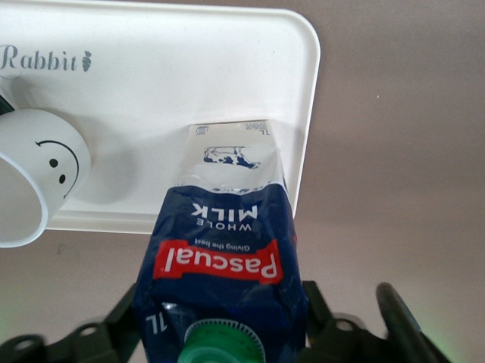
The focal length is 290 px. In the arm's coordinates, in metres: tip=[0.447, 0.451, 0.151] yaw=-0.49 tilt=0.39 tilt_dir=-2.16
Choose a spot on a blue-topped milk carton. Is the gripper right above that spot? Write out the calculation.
Blue-topped milk carton: at (224, 227)
Going straight down, the gripper lands at: (237, 170)
Gap right in the picture ≈ 0.002 m
Gap up in the picture ≈ 0.051 m (measured in the arm's xy plane; from this camera angle, the point appears below the landing spot)
Picture right, in the arm's axes = (cos(yaw), sin(yaw)) = (cos(-0.49), sin(-0.49)) = (0.882, -0.471)
Picture up, in the arm's axes = (-sin(yaw), cos(yaw)) = (0.471, 0.882)
Move = gap right · picture right + gap up · picture up = 0.002 · (0.882, -0.471) + 0.051 · (0.471, 0.882) = (0.026, 0.044) m
Goal = tip + move = (0.447, 0.451) + (0.026, 0.044) = (0.473, 0.495) m
Length of the move = √(0.026² + 0.044²) = 0.051 m
Lined up (within 0.02 m)? 0.051 ≥ 0.02, so no
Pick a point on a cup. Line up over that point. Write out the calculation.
Cup: at (38, 174)
Going straight down, the gripper lands at: (237, 170)
Gap right in the picture ≈ -0.136 m
Gap up in the picture ≈ 0.038 m
Picture right, in the arm's axes = (cos(yaw), sin(yaw)) = (cos(-0.49), sin(-0.49)) = (0.882, -0.471)
Picture up, in the arm's axes = (-sin(yaw), cos(yaw)) = (0.471, 0.882)
Move = gap right · picture right + gap up · picture up = -0.136 · (0.882, -0.471) + 0.038 · (0.471, 0.882) = (-0.102, 0.098) m
Goal = tip + move = (0.447, 0.451) + (-0.102, 0.098) = (0.345, 0.549) m
Length of the move = √((-0.102)² + 0.098²) = 0.141 m
Lined up to begin with (within 0.02 m)? 0.141 ≥ 0.02, so no
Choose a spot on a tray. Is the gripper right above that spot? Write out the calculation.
Tray: at (151, 91)
Going straight down, the gripper lands at: (237, 170)
Gap right in the picture ≈ -0.074 m
Gap up in the picture ≈ 0.079 m
Picture right, in the arm's axes = (cos(yaw), sin(yaw)) = (cos(-0.49), sin(-0.49)) = (0.882, -0.471)
Picture up, in the arm's axes = (-sin(yaw), cos(yaw)) = (0.471, 0.882)
Move = gap right · picture right + gap up · picture up = -0.074 · (0.882, -0.471) + 0.079 · (0.471, 0.882) = (-0.028, 0.105) m
Goal = tip + move = (0.447, 0.451) + (-0.028, 0.105) = (0.419, 0.556) m
Length of the move = √((-0.028)² + 0.105²) = 0.109 m
Lined up (within 0.02 m)? 0.109 ≥ 0.02, so no
